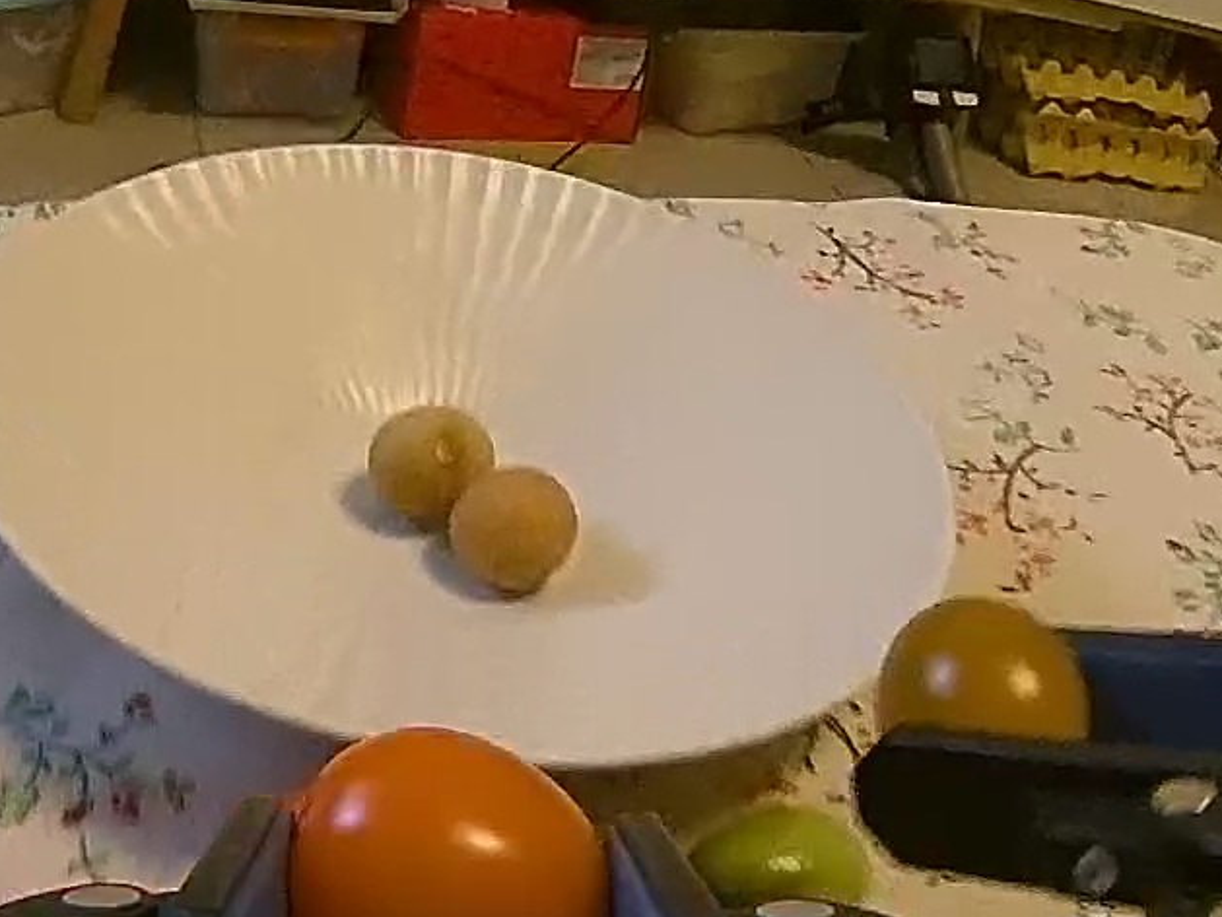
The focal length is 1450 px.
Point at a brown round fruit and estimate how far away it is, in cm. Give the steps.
Location: (515, 523)
Opposite edges: (470, 573), (561, 482)
Apparent size = √((561 - 470)² + (573 - 482)²) = 129 px
Actual size ≈ 2.6 cm
Distance = focal length · actual size / apparent size = 1450 · 2.6 / 129 = 29.2 cm
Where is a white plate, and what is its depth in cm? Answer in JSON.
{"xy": [181, 366], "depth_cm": 32.6}
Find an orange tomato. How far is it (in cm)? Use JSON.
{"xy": [451, 875], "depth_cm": 13.8}
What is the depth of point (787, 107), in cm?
136.2
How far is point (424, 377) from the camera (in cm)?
35.5
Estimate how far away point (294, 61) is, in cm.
121.7
